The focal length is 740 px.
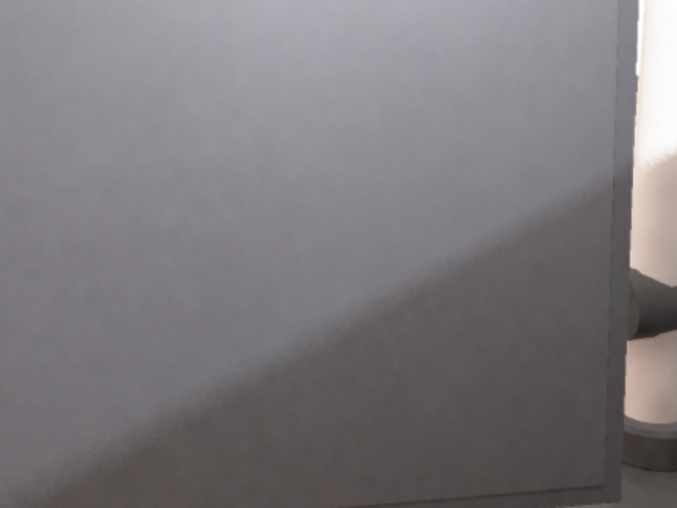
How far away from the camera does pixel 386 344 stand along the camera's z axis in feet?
1.20

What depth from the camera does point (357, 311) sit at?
358 millimetres

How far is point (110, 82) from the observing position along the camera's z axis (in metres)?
0.32

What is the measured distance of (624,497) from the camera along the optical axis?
0.58 m

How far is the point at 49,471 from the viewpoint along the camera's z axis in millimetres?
358

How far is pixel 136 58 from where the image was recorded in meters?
0.32

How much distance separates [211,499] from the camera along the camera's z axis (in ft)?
1.23

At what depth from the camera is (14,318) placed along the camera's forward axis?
0.34 metres

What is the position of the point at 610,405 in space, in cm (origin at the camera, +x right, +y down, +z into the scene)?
(13.1, 7.5, 38.9)

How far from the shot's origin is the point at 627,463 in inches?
24.32

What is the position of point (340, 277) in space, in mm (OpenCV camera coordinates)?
(0, 11, 353)
